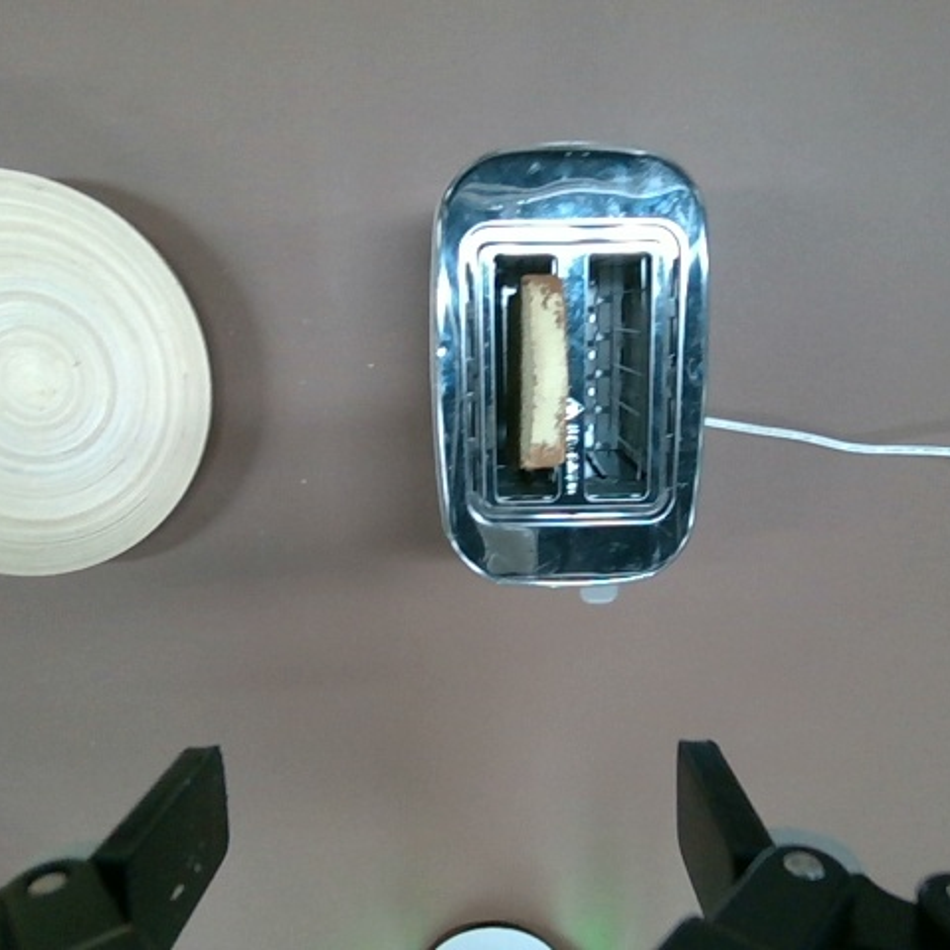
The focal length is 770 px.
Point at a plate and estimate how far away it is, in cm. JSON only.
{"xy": [22, 379], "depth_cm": 58.5}
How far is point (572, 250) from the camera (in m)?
0.416
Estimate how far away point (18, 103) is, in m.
0.563
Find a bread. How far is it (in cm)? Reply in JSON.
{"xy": [543, 379], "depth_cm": 38.7}
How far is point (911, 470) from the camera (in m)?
0.634
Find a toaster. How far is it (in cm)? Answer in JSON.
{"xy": [570, 198], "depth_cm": 41.0}
